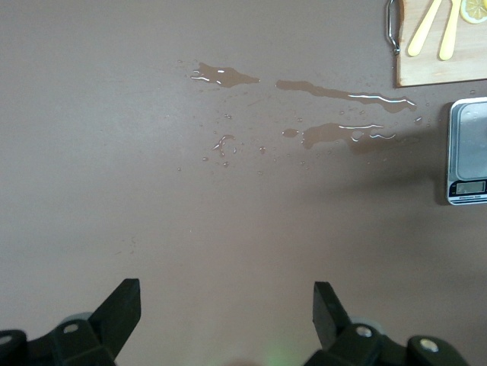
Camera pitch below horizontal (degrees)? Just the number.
79
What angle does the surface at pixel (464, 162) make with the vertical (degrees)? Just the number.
87
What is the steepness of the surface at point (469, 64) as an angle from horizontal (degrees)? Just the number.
4
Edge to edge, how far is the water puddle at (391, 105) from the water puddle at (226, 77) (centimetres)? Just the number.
3.3
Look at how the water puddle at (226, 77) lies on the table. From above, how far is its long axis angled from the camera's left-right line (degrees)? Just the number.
13
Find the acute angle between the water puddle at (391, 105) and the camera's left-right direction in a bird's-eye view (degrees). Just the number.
8
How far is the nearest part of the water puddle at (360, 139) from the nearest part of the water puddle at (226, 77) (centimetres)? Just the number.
13.1
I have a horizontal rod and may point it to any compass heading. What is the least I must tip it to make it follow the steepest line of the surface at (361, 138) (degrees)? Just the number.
0
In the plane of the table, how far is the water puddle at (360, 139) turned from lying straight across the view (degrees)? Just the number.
2
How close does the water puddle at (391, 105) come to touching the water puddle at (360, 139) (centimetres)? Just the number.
2.7
